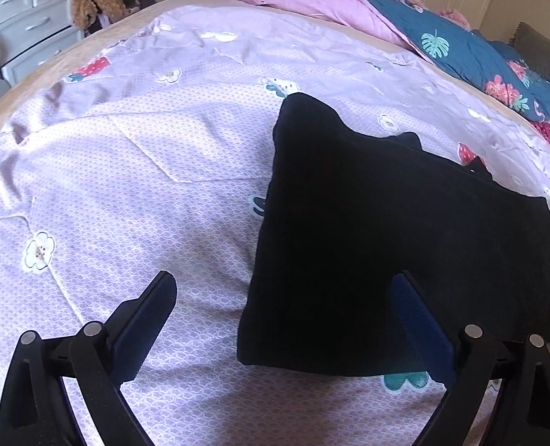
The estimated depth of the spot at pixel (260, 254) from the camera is 145 millimetres.
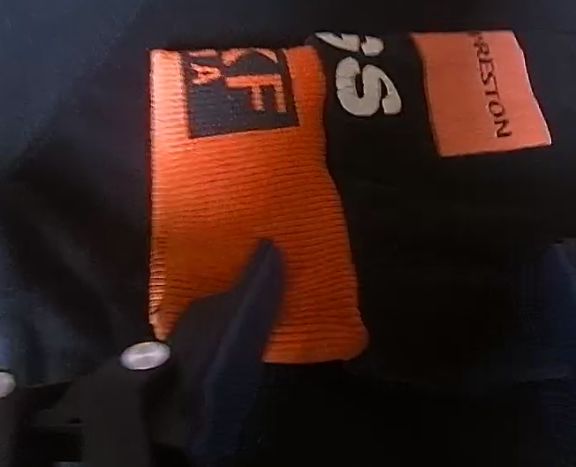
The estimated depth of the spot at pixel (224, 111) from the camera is 144 millimetres.
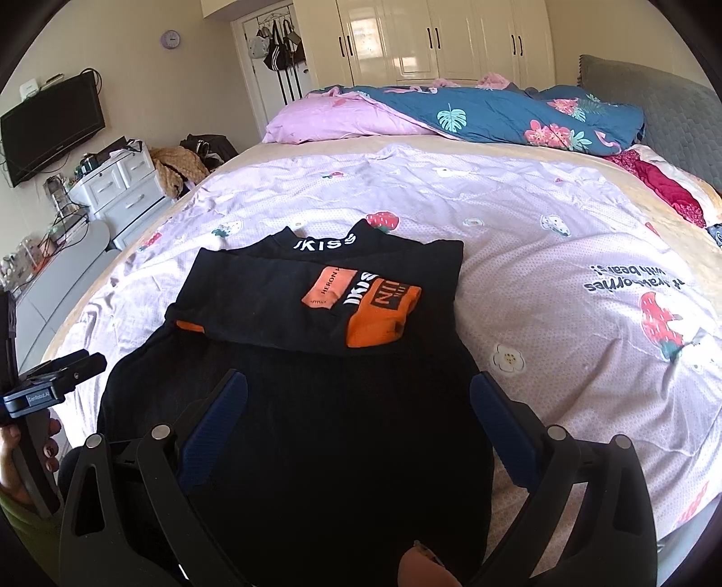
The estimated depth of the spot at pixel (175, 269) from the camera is 427 millimetres.
